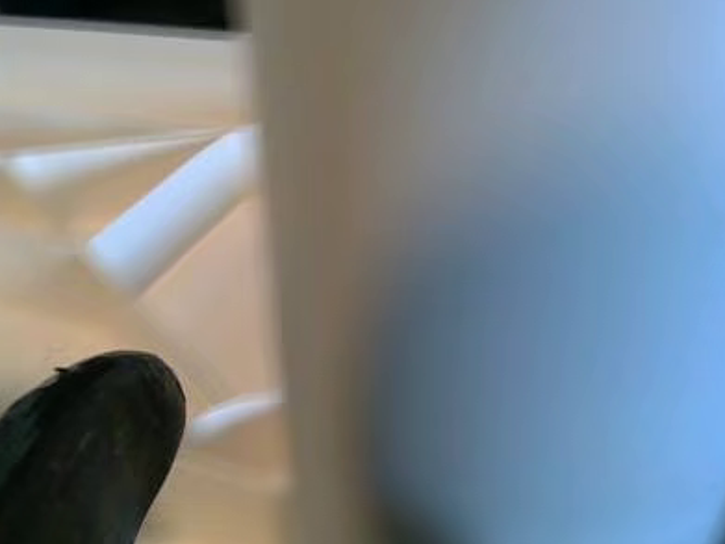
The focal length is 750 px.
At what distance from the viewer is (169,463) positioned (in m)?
0.096

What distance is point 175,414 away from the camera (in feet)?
0.320

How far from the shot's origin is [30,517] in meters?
0.061

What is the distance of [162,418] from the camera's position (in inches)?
3.60

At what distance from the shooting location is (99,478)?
72 millimetres

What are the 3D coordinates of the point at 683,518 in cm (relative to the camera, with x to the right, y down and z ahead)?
(2.6, 2.0, 6.0)

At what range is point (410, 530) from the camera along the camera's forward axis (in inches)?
2.29

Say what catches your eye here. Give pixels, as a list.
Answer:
- leg (564, 275)

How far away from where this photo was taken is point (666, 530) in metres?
0.059

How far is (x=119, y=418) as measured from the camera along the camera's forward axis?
7.9cm
